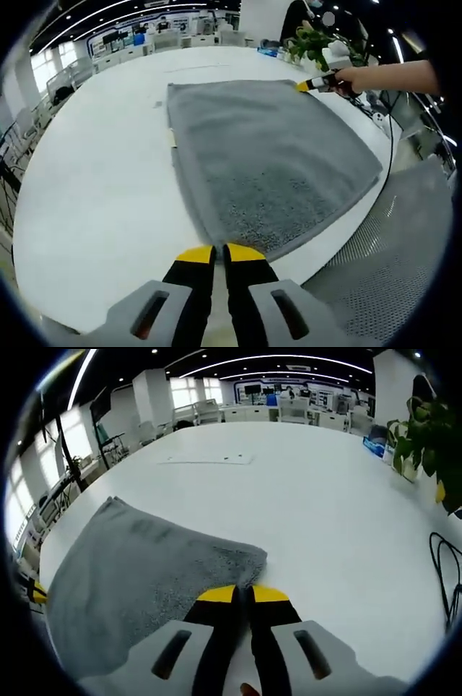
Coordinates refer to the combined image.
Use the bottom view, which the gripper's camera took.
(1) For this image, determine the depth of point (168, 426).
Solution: 275.0 centimetres from the camera.
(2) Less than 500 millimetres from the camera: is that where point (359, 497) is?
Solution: yep
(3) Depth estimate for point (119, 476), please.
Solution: It's roughly 41.7 centimetres from the lens.
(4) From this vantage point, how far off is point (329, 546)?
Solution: The camera is 14.6 centimetres from point (329, 546).
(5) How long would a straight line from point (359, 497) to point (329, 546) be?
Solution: Close to 13.4 centimetres.
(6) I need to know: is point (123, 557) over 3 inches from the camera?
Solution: yep
